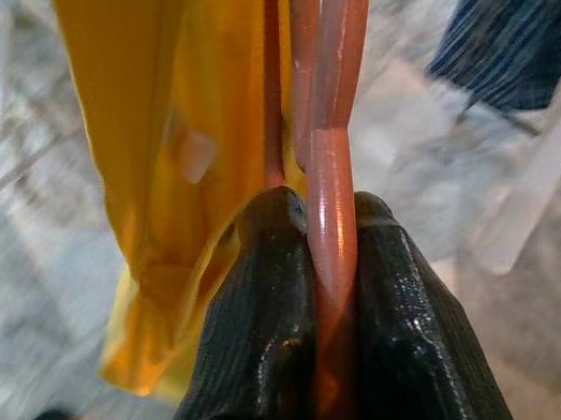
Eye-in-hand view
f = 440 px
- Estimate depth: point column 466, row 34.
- about 58 cm
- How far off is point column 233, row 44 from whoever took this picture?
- about 12 cm
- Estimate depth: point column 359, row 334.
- about 6 cm
